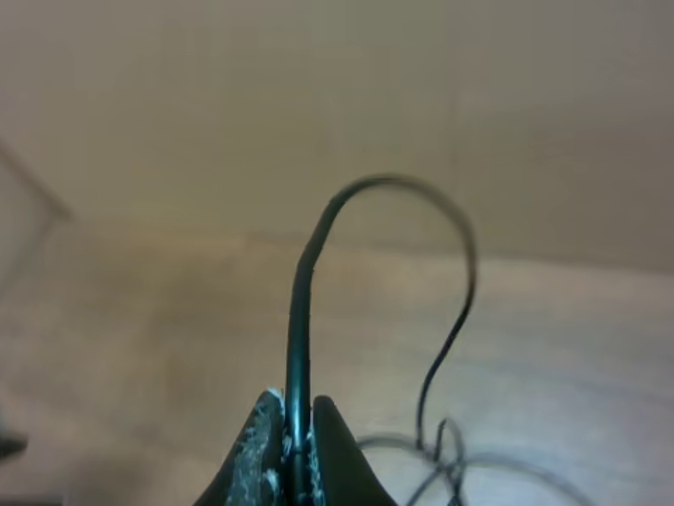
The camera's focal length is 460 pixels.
Report the depth value at the spot at pixel (138, 103). Tell me briefly.
=> 623 millimeters or so.
i need the depth for the spot at pixel (381, 103)
Tell me briefly.
=> It's roughly 511 millimeters from the lens.
From this vantage point, how far off is the spot at pixel (562, 390)? Tell me briefly.
=> About 549 millimeters from the camera.
How far off is the spot at pixel (580, 427) from whoever took this picture? Tell me briefly.
=> Maybe 522 millimeters.
Which sits further from the lens, the spot at pixel (558, 256) or the spot at pixel (576, 26)? Tell me briefly.
=> The spot at pixel (558, 256) sits farther back.
What's the spatial distance between the spot at pixel (562, 390) and the spot at pixel (576, 26)? Tell me briefly.
=> ~390 millimeters
